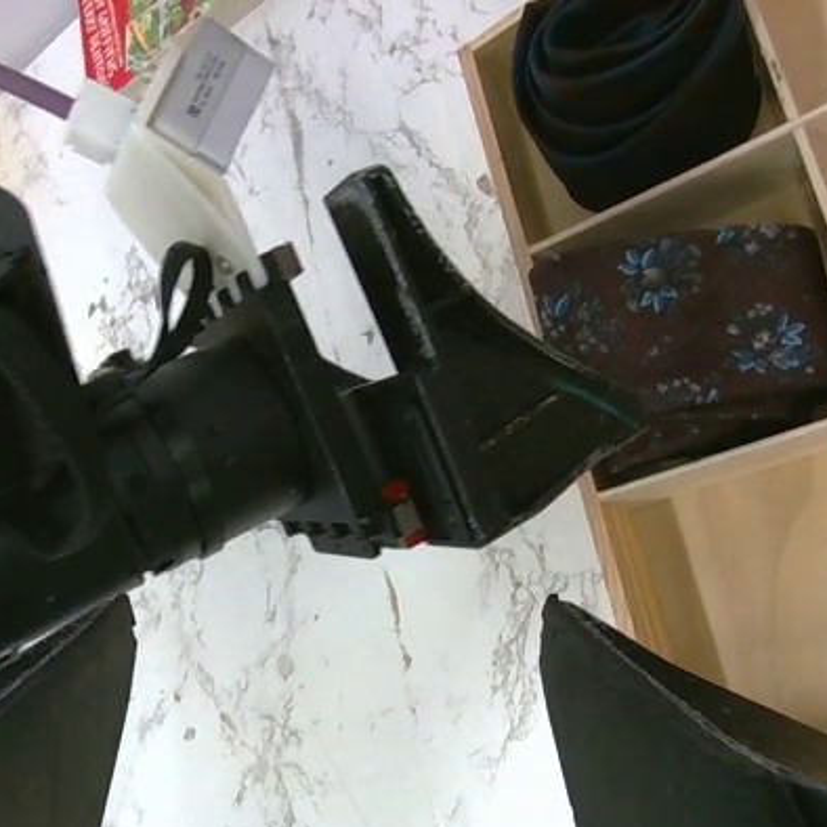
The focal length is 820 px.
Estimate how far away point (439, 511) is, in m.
0.23
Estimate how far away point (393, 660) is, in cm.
43.8
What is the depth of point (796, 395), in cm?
29.0
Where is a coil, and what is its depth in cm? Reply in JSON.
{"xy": [641, 72], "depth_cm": 30.1}
